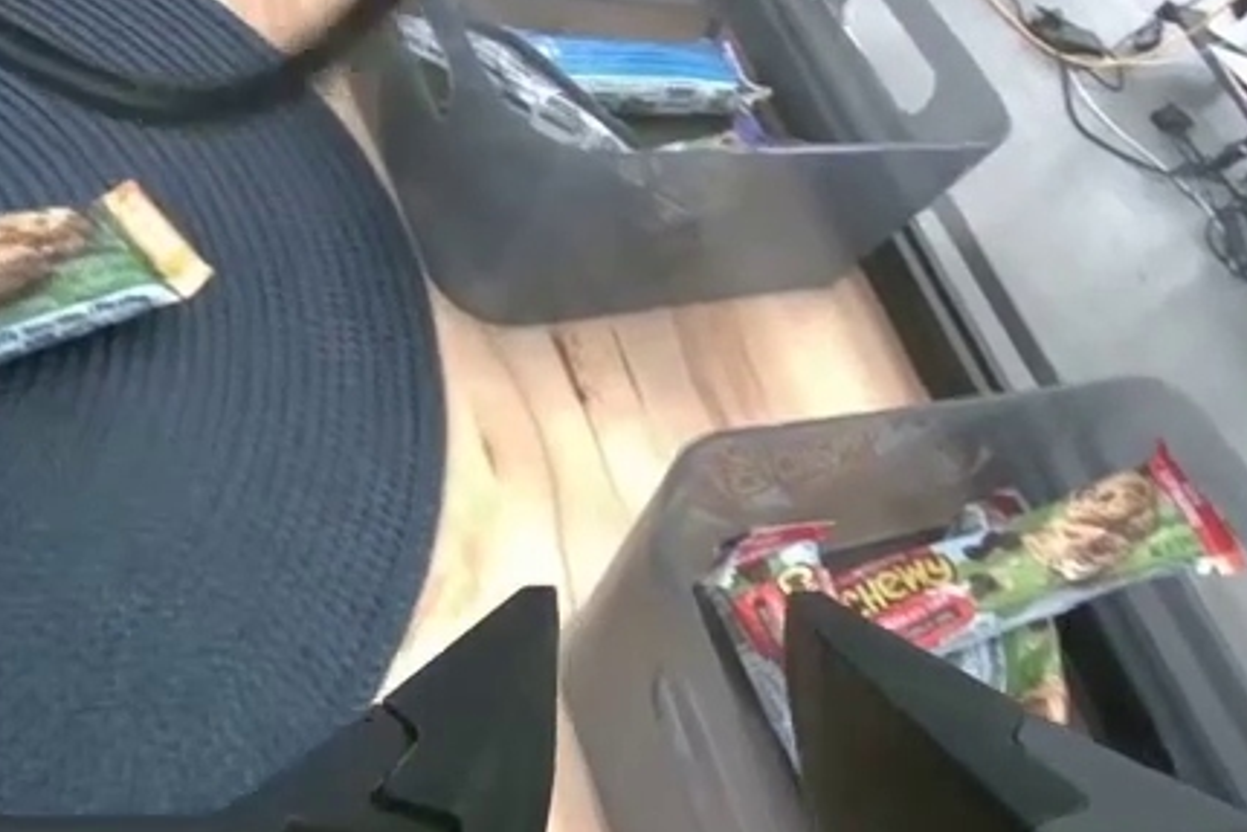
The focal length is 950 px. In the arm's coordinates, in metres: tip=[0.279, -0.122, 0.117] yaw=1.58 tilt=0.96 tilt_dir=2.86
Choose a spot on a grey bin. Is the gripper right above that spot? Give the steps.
Grey bin: at (566, 233)
Going straight down, the gripper lands at: (410, 820)
Error right in the image ≈ 0.019 m
Error up in the image ≈ 0.150 m
Image right, in the arm's axes = (cos(yaw), sin(yaw)) = (cos(1.58), sin(1.58)) = (-0.009, 1.000)
Image up, in the arm's axes = (-sin(yaw), cos(yaw)) = (-1.000, -0.009)
Move = error right × image right + error up × image up = 0.019 × (-0.009, 1.000) + 0.150 × (-1.000, -0.009) = (-0.150, 0.018) m
Target = tip + move = (0.279, -0.122) + (-0.150, 0.018) = (0.129, -0.104) m
Length of the move = √((-0.150)² + 0.018²) = 0.151 m
Lined up (within 0.02 m)? 0.151 ≥ 0.02, so no
